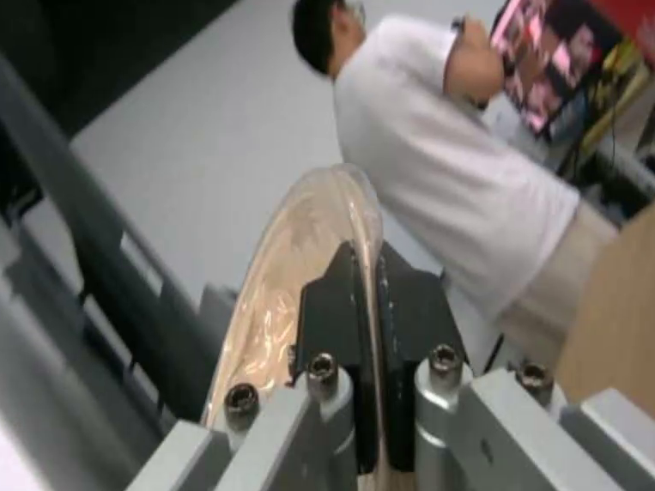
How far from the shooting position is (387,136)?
3.749ft

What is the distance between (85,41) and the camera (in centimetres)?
326.2

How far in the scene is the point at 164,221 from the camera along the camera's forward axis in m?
3.056

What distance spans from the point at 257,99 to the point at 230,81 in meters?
0.267

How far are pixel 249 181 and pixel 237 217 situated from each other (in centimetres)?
25.4

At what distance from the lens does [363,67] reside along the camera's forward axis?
3.821 ft

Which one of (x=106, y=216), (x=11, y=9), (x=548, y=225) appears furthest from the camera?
(x=11, y=9)

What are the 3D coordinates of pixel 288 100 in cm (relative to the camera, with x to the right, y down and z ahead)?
(-33.7, -93.5, 358.7)

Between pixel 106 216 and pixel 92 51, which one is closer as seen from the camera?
pixel 106 216

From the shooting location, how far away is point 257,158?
11.025 feet

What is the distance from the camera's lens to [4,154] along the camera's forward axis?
2.893 m

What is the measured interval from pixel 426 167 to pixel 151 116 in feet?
9.274

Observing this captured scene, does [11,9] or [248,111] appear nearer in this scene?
[11,9]

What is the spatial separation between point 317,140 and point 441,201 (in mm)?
2474

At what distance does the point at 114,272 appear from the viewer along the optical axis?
652 millimetres

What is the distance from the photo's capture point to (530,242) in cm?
104.4

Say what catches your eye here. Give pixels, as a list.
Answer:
- bowl (287, 282)

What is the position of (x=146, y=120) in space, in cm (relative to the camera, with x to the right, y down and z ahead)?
(-143.4, -74.4, 329.5)
